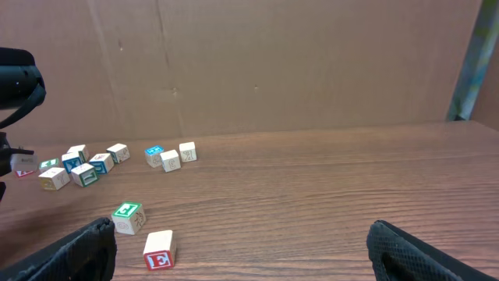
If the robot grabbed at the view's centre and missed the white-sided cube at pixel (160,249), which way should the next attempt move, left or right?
left
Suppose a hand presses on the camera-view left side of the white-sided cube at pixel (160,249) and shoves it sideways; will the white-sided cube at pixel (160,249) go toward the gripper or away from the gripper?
toward the gripper
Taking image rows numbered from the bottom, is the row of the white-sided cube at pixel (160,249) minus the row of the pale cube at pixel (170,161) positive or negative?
negative
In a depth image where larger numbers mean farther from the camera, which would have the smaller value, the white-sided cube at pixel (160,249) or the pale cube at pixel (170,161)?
the white-sided cube
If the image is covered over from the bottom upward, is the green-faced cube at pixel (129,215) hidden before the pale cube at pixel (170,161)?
yes
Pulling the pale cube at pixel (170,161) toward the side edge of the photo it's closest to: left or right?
left
